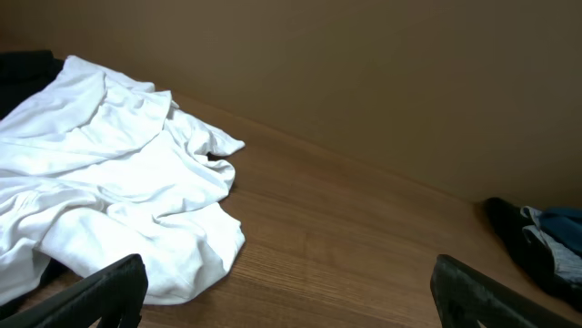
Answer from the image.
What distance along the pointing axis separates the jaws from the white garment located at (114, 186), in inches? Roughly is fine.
Estimated 8 inches.

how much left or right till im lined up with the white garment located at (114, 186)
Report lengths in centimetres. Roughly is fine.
19 centimetres left.

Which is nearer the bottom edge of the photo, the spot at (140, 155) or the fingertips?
The fingertips are nearer the bottom of the photo than the spot at (140, 155).

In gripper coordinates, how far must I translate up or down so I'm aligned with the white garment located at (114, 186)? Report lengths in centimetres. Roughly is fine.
You'd move 8 centimetres down.

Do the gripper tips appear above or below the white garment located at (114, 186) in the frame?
In the frame, the gripper tips are below the white garment located at (114, 186).

